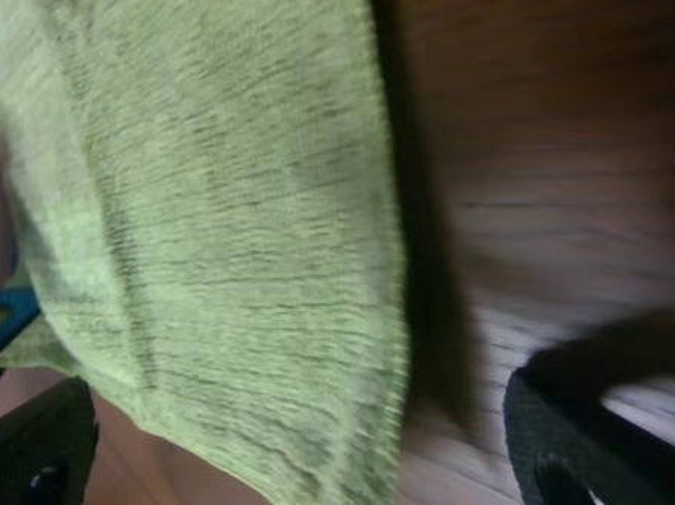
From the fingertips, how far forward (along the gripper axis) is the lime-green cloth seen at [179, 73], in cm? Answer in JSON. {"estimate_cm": 8.4}
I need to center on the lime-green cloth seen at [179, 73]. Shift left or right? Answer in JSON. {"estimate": "left"}
